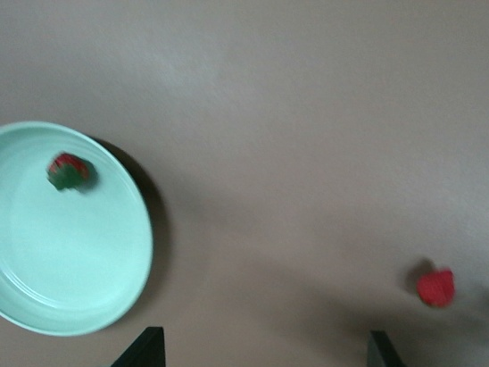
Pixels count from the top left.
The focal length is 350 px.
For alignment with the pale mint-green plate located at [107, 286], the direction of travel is left.
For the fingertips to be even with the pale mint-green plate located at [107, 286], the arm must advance 17.2 centimetres.
